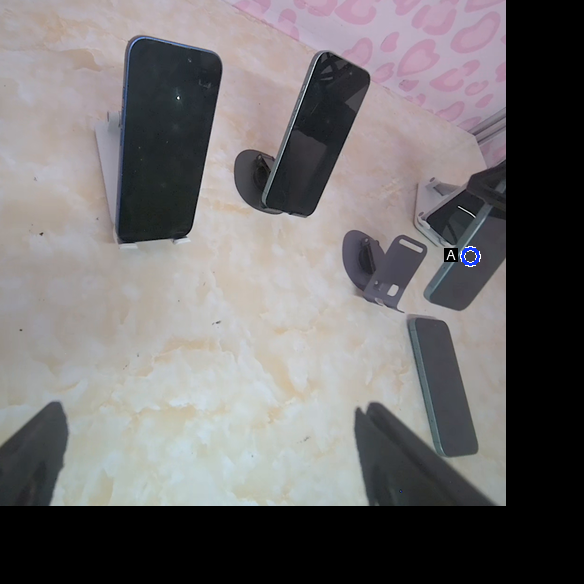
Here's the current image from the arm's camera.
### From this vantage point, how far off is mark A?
Around 30.5 cm.

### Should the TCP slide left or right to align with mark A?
Right.

